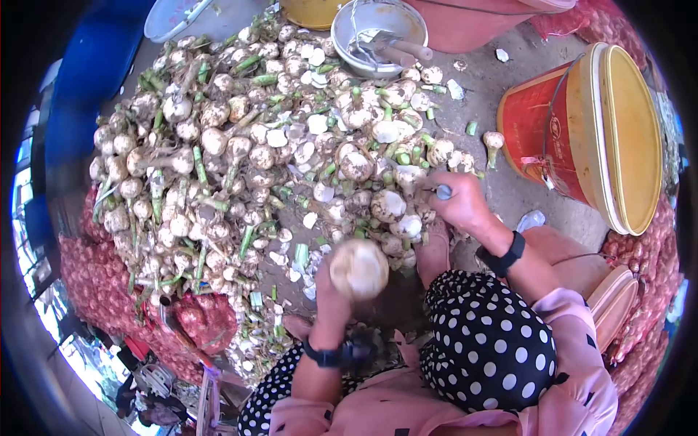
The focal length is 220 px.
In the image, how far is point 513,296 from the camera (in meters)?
0.214

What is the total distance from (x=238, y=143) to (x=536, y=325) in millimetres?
497

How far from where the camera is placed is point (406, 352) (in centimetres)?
37.4

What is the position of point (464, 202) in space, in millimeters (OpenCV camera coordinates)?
(149, -29, 273)

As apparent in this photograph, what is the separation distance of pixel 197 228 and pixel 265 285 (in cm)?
35.8

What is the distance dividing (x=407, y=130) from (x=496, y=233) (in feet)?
0.839

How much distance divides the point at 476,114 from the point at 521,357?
524mm

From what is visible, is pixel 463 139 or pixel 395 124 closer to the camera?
pixel 395 124

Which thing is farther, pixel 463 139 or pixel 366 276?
pixel 463 139

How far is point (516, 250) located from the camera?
0.254 metres

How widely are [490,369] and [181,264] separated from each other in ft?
1.941

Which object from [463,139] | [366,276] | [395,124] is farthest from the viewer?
[463,139]

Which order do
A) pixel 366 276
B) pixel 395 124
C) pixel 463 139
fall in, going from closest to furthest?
pixel 366 276, pixel 395 124, pixel 463 139

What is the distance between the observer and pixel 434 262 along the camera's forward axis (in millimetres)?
496

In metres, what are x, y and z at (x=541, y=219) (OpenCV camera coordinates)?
(0.514, -0.012, 0.450)

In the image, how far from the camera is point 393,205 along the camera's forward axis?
386 mm

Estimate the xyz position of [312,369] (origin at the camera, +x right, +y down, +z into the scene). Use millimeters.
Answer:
(-62, 220, 282)

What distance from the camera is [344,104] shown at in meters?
0.381

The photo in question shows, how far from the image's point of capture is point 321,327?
28.2cm

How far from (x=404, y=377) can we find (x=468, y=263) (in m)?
0.368

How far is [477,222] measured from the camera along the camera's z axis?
10.86 inches

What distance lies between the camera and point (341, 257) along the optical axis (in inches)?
8.96
